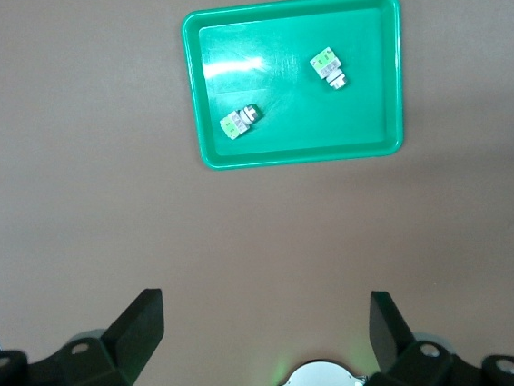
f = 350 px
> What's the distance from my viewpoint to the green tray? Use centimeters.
The green tray sits about 57.3 cm away.
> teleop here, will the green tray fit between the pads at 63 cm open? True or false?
True
